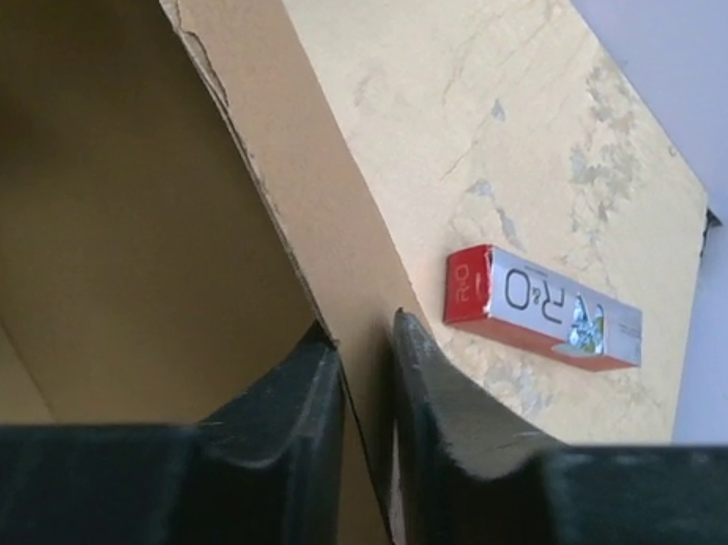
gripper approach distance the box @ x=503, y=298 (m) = 0.146
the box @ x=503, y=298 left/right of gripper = right
